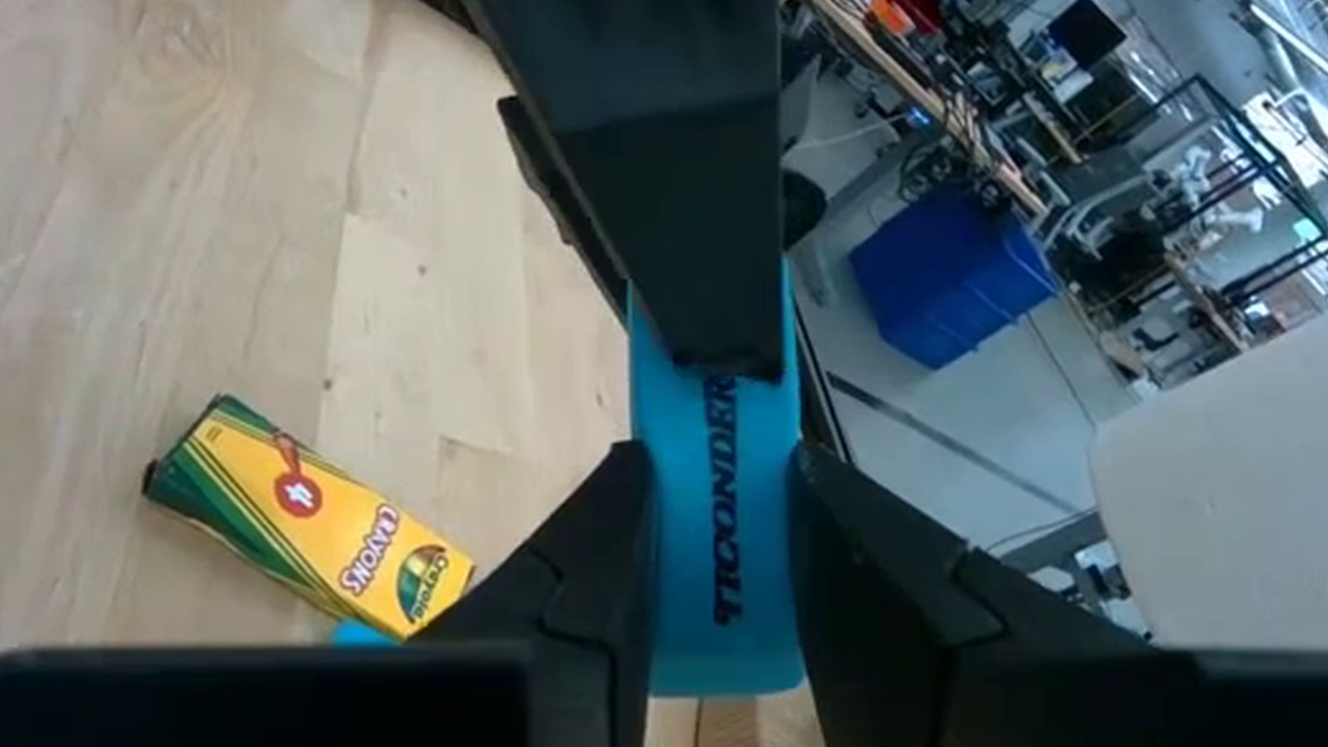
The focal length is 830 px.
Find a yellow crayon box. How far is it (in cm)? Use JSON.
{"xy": [321, 533], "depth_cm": 24.4}
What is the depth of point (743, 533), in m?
0.099
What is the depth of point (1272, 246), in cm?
411.8
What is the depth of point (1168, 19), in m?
4.255
